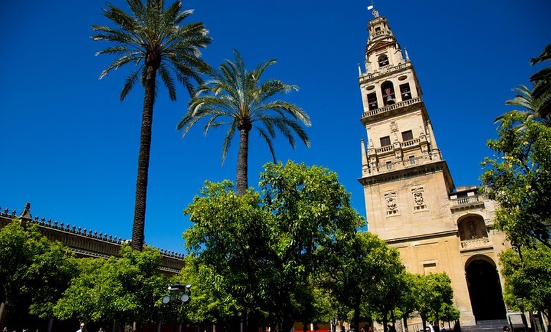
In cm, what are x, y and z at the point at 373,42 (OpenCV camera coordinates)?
(1213, -1525, 4438)

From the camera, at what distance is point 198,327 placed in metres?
31.3

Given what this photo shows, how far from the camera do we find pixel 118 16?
1659cm

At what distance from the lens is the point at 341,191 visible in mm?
13922

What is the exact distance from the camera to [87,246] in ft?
82.5

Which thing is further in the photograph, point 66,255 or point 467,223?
point 467,223

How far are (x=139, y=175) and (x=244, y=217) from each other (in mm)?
6169

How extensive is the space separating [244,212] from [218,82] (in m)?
9.19

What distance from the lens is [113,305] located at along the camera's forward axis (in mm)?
13305

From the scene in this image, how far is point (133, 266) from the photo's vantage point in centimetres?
1387

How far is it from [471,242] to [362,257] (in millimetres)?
18225

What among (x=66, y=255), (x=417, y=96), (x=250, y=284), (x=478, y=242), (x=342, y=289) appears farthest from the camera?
(x=417, y=96)

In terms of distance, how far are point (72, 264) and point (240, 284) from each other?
38.5 feet

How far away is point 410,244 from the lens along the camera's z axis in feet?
108

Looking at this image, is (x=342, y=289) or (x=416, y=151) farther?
(x=416, y=151)

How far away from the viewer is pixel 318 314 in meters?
20.7

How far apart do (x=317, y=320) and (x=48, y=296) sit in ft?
48.2

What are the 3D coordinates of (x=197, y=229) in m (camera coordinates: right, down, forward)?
(-2.71, 2.19, 12.50)

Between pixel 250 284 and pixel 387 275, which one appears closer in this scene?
pixel 250 284

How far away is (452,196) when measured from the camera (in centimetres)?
3388

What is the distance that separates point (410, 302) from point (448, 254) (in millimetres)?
10819

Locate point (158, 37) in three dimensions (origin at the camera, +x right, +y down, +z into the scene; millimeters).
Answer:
(-5581, -6125, 17203)

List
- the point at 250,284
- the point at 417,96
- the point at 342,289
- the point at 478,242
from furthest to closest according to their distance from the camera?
the point at 417,96 > the point at 478,242 > the point at 342,289 > the point at 250,284
